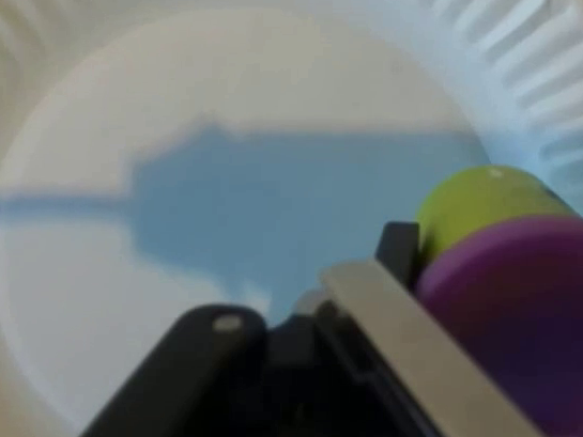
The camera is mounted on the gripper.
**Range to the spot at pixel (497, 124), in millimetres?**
204 millimetres.

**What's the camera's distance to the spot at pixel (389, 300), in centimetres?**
11.5 centimetres.

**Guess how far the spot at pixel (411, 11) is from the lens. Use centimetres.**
19.4 centimetres.

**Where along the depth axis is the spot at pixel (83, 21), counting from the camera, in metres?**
0.194 metres.

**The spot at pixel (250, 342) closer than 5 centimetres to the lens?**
No.

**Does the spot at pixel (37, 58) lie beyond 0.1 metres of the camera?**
Yes.

